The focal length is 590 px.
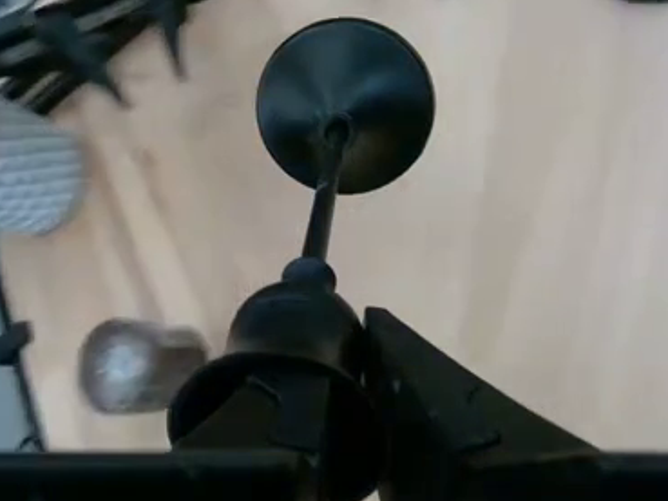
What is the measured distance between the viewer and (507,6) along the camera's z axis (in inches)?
13.45

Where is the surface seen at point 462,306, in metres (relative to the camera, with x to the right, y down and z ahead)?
(0.068, 0.030, 0.321)

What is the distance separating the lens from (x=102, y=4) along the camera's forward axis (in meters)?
0.42

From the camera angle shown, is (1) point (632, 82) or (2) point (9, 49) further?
(2) point (9, 49)

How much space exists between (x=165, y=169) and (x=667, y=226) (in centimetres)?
45.7

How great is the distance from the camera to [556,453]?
0.06 meters

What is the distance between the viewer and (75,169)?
24.35 inches

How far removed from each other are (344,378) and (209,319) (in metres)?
0.48

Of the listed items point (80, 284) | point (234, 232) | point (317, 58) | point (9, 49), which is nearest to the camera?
point (317, 58)

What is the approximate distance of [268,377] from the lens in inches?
3.03

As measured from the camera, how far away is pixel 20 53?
0.40 m

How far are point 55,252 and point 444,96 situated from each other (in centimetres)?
48.3

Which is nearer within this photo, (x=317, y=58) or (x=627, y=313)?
(x=317, y=58)

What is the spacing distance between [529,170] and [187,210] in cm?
35.7

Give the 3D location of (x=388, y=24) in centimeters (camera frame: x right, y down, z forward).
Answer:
(3.4, -14.4, 37.3)

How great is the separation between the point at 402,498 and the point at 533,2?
327 millimetres

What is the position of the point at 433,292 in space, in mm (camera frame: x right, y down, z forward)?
(53, 23, 328)

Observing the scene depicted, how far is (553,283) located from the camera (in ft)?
1.01

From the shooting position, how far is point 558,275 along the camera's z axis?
306mm

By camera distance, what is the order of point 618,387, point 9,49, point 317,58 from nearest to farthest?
point 317,58 → point 618,387 → point 9,49

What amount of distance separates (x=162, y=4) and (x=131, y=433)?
387 mm

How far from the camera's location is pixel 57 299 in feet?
2.04

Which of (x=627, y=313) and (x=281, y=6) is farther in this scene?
(x=281, y=6)
